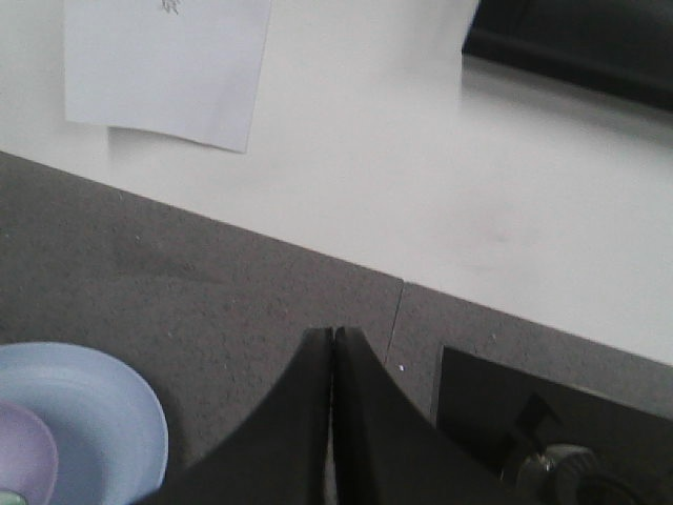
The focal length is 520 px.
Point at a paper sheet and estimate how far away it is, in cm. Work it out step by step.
Location: (169, 67)
Endpoints: (65, 75), (258, 75)
Size in pixels = 258 - 65 = 193 px
Actual size ~ 21.1 cm
Depth = focal length * actual size / size in pixels = 520 * 21.1 / 193 = 56.8 cm
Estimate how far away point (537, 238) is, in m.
0.605
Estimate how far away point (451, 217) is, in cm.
62.2
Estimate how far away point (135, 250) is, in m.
0.622
